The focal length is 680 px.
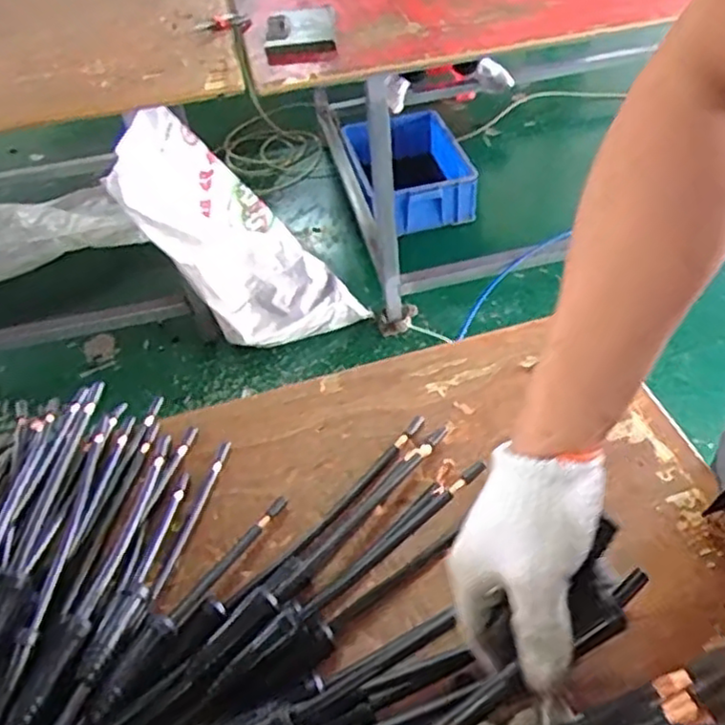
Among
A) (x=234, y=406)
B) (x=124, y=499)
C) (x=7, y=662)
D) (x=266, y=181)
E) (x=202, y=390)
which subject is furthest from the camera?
(x=266, y=181)

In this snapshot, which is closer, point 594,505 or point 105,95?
point 594,505

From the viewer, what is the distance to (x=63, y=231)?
1936 millimetres

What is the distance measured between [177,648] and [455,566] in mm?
245

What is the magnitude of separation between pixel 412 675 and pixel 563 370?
264mm

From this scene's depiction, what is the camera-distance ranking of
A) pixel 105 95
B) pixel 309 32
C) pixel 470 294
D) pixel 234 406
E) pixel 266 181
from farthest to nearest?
pixel 266 181 → pixel 470 294 → pixel 309 32 → pixel 105 95 → pixel 234 406

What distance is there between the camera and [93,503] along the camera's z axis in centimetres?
63.3

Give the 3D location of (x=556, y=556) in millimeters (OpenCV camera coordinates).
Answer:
(108, 107, 378)

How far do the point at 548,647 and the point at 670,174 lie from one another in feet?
0.895

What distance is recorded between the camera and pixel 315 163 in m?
2.490

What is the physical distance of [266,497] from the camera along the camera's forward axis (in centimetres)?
64.8

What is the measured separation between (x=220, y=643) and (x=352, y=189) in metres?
2.011

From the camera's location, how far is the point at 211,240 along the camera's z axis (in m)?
1.660

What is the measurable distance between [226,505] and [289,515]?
6.2cm

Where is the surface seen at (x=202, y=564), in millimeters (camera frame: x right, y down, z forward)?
(-138, 175, 602)

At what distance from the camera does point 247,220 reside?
5.780 ft

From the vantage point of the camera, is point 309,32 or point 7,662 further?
point 309,32

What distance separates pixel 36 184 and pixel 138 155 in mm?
919

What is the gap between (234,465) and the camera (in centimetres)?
67.0

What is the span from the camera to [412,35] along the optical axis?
1386 millimetres

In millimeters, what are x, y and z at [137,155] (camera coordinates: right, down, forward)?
(-461, -424, 1407)

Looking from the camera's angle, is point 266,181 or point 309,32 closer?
point 309,32

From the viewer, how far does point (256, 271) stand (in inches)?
70.02
